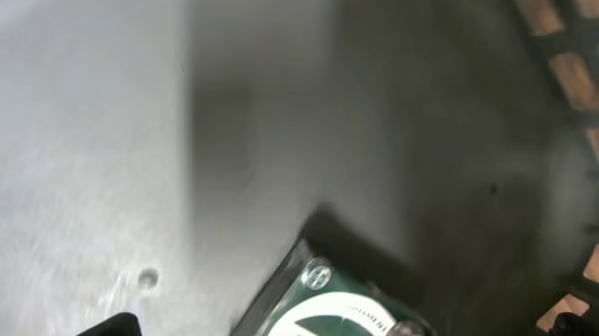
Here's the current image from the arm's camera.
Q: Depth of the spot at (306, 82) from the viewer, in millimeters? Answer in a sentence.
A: The distance from the camera to the spot at (306, 82) is 169 mm.
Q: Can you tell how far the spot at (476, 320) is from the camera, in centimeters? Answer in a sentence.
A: The estimated depth of the spot at (476, 320) from the camera is 18.3 cm.
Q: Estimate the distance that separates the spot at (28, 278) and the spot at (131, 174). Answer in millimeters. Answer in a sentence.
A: distance from the spot at (28, 278) to the spot at (131, 174) is roughly 52 mm
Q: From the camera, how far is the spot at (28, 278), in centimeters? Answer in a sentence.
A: The distance between the lens and the spot at (28, 278) is 16.1 cm.
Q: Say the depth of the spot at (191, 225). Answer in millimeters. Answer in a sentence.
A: From the lens, the spot at (191, 225) is about 168 mm away.
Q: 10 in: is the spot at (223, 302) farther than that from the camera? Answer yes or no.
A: No
